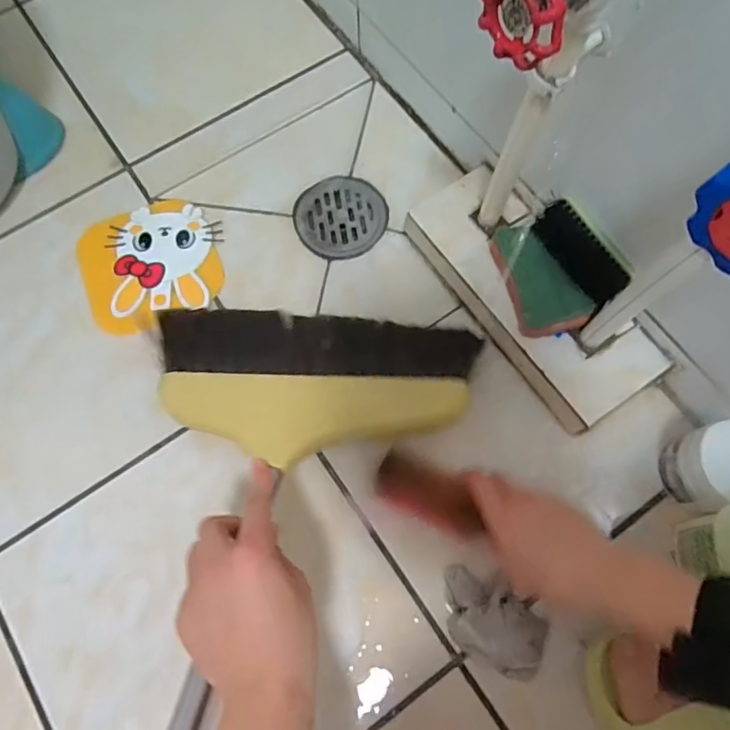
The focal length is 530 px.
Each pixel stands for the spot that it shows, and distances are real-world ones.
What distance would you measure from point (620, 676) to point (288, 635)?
282 millimetres

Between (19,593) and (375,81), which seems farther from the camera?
(375,81)

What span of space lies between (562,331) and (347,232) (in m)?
0.252

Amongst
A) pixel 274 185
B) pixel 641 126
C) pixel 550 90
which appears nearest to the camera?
pixel 550 90

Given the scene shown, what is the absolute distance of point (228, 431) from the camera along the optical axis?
1.409 feet

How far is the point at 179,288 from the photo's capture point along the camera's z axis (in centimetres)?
55.5

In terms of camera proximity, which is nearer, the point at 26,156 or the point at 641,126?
the point at 641,126

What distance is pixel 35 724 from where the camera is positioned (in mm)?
436

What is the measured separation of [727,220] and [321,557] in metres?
0.390

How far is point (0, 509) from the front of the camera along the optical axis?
1.611ft

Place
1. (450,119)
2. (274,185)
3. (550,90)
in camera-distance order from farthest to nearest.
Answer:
(274,185) → (450,119) → (550,90)

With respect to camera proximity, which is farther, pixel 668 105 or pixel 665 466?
pixel 665 466

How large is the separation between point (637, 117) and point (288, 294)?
1.132ft

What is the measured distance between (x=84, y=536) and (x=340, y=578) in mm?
234

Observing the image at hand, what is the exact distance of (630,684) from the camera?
41.0 centimetres

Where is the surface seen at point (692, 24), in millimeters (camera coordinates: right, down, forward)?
(192, -200, 311)

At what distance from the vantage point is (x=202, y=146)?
0.620 m

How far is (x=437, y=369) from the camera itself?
0.476 metres

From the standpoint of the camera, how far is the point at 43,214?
0.590 metres

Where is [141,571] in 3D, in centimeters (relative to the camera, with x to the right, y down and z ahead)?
(-19.9, 18.5, 47.3)

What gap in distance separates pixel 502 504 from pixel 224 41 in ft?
2.094

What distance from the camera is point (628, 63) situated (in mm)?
354

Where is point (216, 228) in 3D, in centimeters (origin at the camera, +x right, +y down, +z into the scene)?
(-16.2, -14.9, 58.1)
